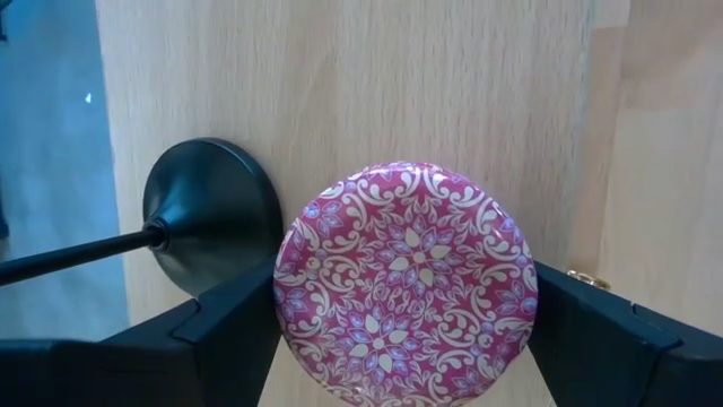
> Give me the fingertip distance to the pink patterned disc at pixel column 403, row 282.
about 2.4 centimetres
